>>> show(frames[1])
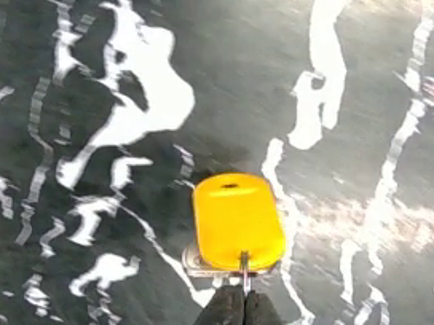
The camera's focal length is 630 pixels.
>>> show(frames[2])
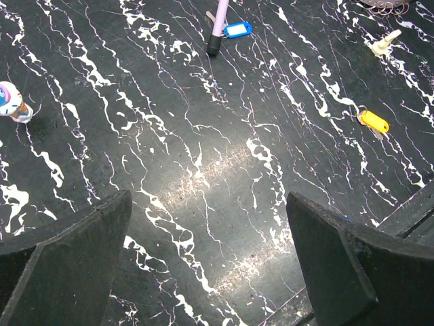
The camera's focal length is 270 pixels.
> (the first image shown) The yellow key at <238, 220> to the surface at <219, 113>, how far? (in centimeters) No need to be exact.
4 centimetres
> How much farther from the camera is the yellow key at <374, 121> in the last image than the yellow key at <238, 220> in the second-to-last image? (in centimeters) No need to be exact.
24 centimetres
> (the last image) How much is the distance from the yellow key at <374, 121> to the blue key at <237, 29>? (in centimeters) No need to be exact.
26 centimetres
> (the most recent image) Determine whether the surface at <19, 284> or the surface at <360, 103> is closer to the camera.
The surface at <19, 284>
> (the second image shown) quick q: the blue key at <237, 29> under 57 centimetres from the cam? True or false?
True
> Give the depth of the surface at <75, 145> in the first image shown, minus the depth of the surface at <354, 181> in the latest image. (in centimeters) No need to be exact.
-19 centimetres
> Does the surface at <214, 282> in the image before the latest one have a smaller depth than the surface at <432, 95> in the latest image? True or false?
True
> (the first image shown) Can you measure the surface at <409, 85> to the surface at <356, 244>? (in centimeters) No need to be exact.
6 centimetres
